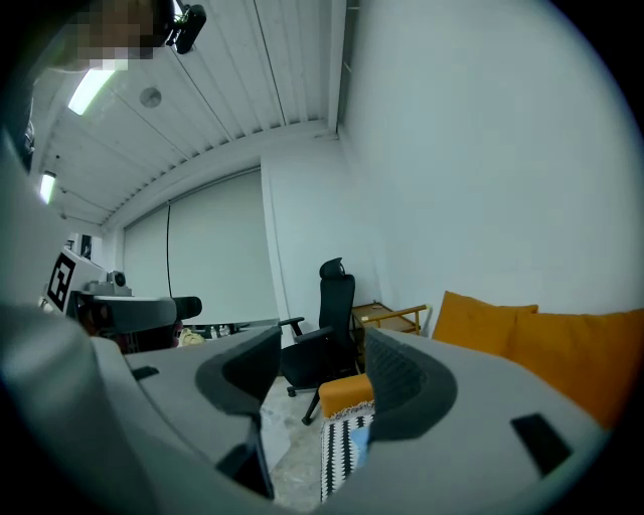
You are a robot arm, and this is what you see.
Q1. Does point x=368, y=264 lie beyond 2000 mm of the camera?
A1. nope

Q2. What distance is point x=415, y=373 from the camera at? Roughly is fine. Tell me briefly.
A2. It's 49 mm away.

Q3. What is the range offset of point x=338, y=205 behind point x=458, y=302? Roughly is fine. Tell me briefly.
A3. Approximately 1033 mm.

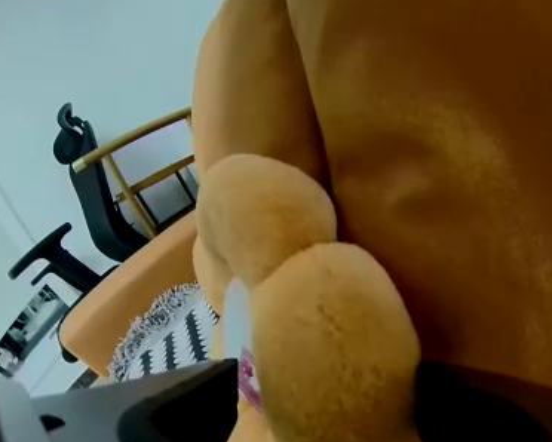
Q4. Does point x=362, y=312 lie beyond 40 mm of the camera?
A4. yep

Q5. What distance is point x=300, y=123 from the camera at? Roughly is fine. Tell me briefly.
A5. It's 177 mm away.

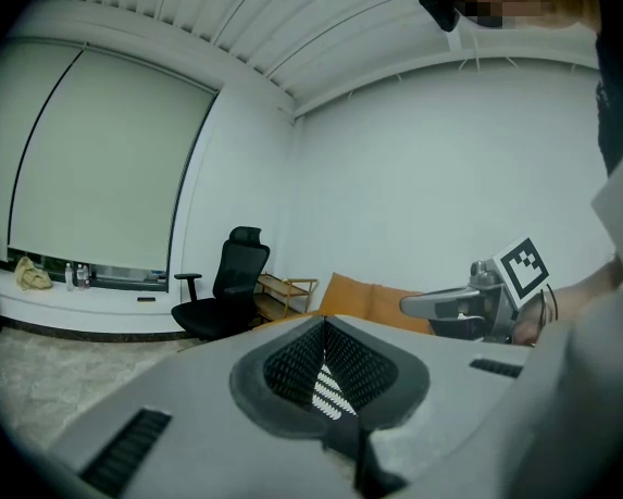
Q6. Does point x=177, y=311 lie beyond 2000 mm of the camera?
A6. nope

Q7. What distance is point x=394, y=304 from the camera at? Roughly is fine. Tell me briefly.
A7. It's 868 mm away.

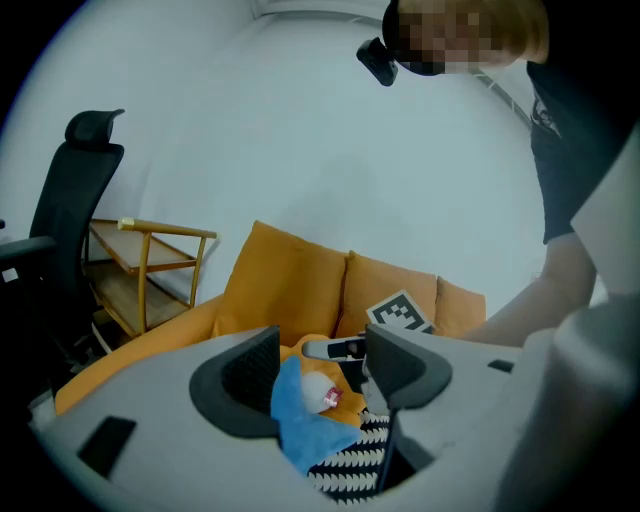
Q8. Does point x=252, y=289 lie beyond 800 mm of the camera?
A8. nope

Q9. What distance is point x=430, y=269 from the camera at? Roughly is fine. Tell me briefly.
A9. It's 542 mm away.

